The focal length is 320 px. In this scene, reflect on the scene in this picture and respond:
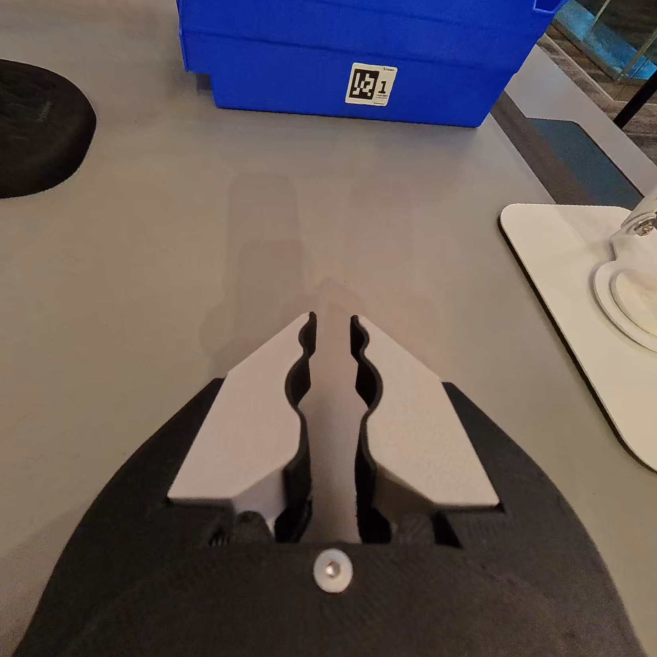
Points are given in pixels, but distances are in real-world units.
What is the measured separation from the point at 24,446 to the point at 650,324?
375mm

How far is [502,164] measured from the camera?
32.6 cm

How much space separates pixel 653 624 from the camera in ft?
0.454

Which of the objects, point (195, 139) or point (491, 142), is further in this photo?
point (491, 142)

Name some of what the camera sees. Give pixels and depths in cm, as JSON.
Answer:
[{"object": "grey tabletop", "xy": [156, 257], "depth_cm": 20.2}, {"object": "square tag", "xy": [371, 83], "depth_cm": 29.5}, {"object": "blue bin", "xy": [321, 21], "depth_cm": 24.9}]

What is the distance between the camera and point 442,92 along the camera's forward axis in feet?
1.020

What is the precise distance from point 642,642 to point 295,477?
0.196 metres

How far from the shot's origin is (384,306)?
21.1cm

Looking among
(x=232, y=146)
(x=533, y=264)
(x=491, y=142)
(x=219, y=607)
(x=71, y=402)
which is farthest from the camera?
(x=491, y=142)

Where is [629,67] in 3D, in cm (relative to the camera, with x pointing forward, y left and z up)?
(252.0, -224.8, 193.4)

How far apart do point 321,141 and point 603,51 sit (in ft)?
12.988

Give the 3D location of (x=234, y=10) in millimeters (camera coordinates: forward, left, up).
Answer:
(236, 64, 216)

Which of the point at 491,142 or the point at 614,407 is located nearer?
the point at 614,407

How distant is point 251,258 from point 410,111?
0.768 feet

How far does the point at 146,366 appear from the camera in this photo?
0.165 m

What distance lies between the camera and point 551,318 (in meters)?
0.229

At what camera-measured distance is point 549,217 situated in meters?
0.286

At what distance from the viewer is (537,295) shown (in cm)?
23.9
